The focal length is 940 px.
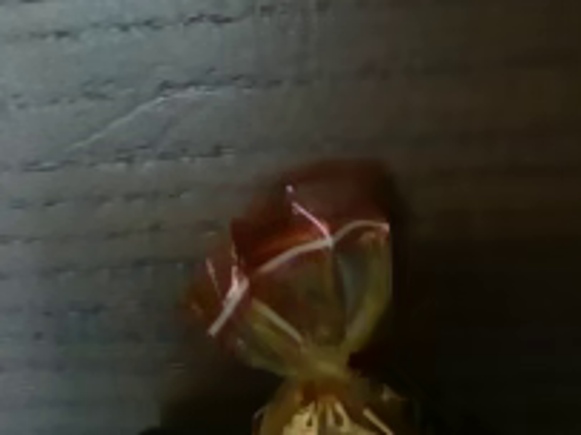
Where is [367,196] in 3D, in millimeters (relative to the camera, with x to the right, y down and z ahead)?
(7, -2, 87)

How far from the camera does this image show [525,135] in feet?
0.280

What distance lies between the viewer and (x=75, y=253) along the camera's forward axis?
0.305 feet

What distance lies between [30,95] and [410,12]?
0.036 metres

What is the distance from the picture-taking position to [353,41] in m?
0.083

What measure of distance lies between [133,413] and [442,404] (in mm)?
32

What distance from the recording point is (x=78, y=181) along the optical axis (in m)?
0.090

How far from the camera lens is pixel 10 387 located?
0.099m

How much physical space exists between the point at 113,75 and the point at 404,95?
2.7cm

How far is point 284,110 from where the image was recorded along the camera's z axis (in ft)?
0.282

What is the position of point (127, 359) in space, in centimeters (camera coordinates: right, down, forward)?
(-1.6, 1.4, 9.7)

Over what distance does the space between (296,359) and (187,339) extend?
0.62 inches

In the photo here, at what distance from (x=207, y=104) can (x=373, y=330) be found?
26 millimetres

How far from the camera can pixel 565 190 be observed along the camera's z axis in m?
0.087

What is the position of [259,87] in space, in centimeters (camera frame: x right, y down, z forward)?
(-0.3, -1.2, 8.5)

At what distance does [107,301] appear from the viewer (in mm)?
95

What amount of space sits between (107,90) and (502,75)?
36 millimetres

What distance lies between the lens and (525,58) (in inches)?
3.26
